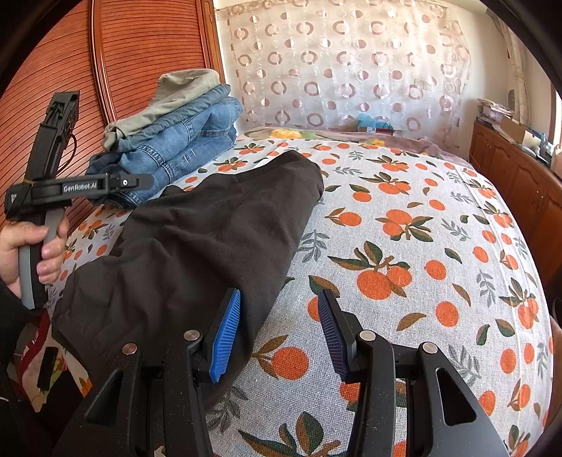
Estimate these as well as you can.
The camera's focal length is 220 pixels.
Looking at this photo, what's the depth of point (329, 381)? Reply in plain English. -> The camera sees point (329, 381) at a depth of 0.100m.
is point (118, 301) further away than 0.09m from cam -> Yep
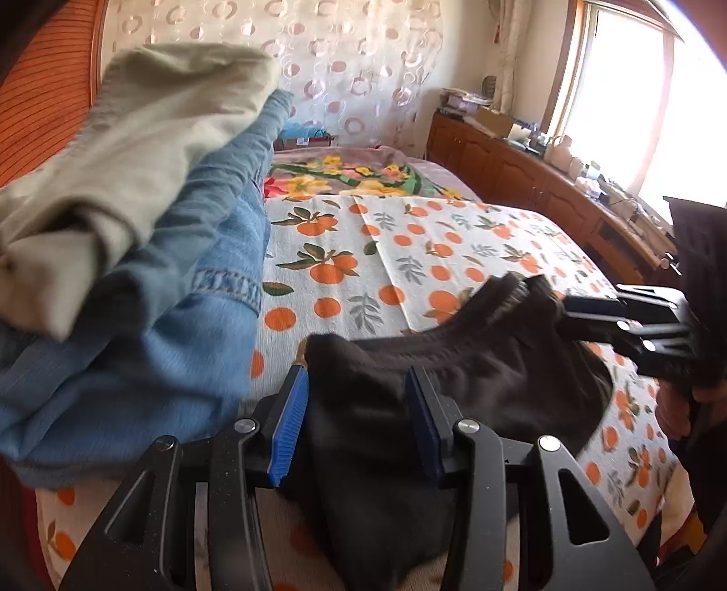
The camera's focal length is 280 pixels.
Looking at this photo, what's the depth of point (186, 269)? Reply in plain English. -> The camera sees point (186, 269) at a depth of 0.077m.
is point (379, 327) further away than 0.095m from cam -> Yep
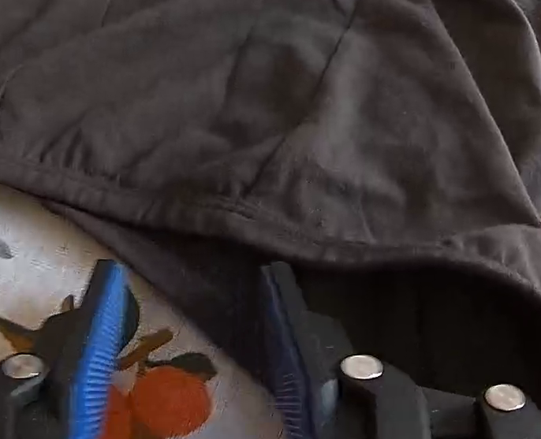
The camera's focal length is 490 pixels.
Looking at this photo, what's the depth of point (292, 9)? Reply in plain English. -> The camera sees point (292, 9) at a depth of 0.186m.
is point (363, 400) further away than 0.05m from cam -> Yep
